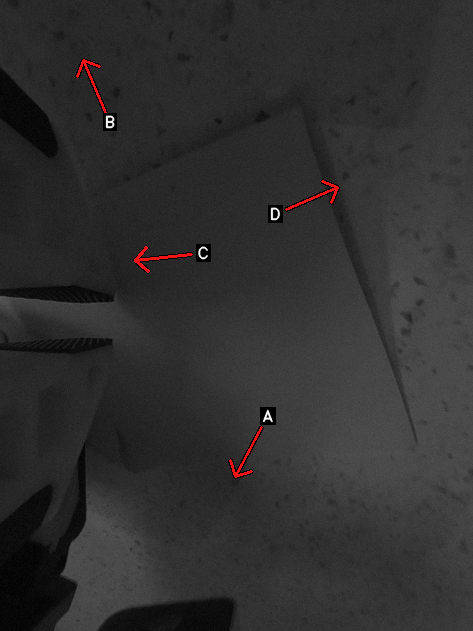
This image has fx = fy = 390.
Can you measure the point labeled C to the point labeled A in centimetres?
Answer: 8.8 cm.
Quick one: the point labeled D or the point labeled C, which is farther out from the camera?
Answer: The point labeled C.
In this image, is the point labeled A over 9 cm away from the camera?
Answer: Yep.
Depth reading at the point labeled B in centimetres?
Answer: 7.4 cm.
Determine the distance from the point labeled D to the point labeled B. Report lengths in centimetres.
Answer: 5.5 cm.
